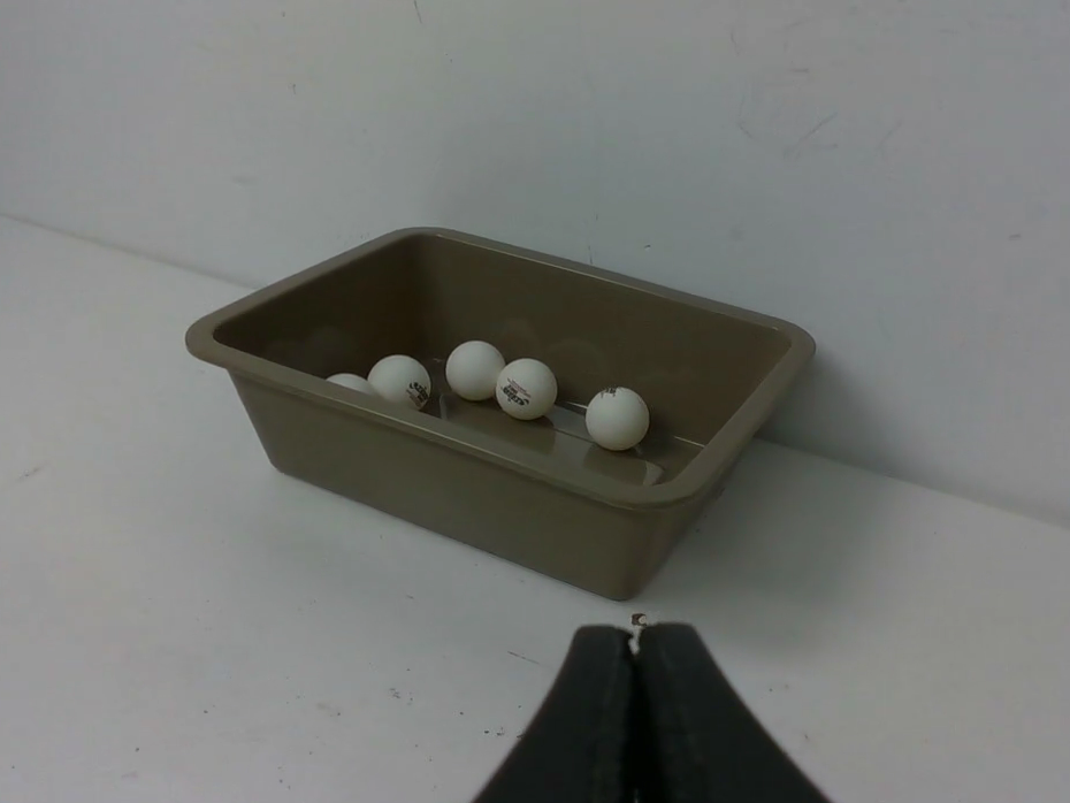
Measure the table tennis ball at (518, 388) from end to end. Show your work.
Physical span ≈ 4.0 cm
Edge pixels: (495, 388), (557, 388)
Span in pixels = 557 - 495 = 62 px
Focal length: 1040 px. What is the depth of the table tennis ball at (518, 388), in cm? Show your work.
Depth = focal length × physical span / span in pixels = 1040 × 4.0 / 62 = 67.1 cm
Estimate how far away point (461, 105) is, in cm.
69.1
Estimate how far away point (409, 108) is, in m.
0.710
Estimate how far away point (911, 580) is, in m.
0.577
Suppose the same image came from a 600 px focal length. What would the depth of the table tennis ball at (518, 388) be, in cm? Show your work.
Depth = focal length × physical span / span in pixels = 600 × 4.0 / 62 = 38.7 cm
